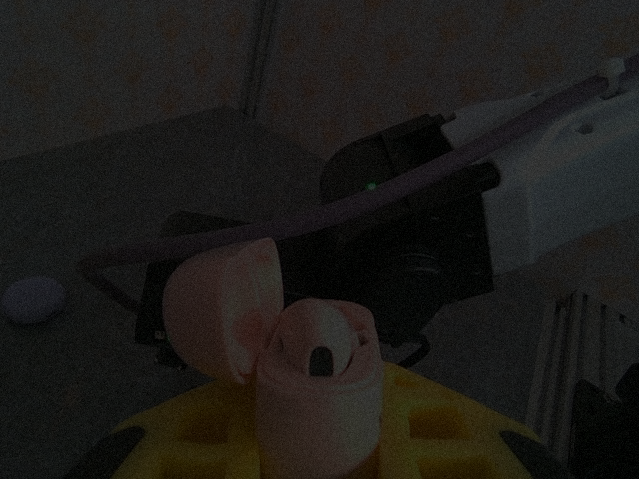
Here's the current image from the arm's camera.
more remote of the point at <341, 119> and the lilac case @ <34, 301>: point at <341, 119>
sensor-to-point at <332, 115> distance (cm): 78.1
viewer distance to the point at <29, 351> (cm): 34.1
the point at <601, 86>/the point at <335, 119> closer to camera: point at <601, 86>
